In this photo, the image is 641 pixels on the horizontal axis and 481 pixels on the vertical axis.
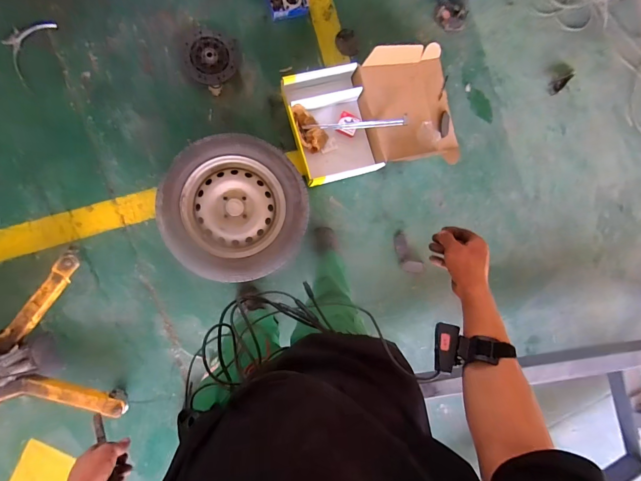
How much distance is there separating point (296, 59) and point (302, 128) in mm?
321

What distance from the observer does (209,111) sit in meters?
1.314

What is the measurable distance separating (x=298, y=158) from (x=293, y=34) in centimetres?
52.2

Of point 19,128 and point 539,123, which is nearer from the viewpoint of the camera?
point 19,128

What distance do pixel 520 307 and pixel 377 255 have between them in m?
0.805

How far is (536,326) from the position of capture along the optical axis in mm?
1591

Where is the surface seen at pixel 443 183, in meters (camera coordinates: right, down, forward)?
(0.566, -0.262, 1.469)

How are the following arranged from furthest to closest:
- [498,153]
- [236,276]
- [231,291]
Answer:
[498,153]
[231,291]
[236,276]

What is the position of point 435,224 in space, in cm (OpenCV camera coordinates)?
(51.4, -7.1, 142.8)

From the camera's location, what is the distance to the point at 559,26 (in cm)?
155.1

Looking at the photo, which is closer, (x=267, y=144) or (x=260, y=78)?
(x=267, y=144)

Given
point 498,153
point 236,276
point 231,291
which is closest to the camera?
point 236,276

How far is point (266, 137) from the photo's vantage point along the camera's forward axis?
4.581ft

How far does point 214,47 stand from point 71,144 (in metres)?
0.678

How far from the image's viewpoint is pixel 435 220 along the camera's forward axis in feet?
4.722

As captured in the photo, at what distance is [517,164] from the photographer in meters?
1.517

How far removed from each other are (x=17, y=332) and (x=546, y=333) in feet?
7.264

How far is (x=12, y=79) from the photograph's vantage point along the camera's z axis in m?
1.217

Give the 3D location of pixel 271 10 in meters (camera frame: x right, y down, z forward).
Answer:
(-0.206, -0.960, 1.332)

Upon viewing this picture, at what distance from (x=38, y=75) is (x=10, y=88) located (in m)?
0.115

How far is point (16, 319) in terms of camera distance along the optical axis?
1.067m

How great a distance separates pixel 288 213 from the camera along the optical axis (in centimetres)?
120.9
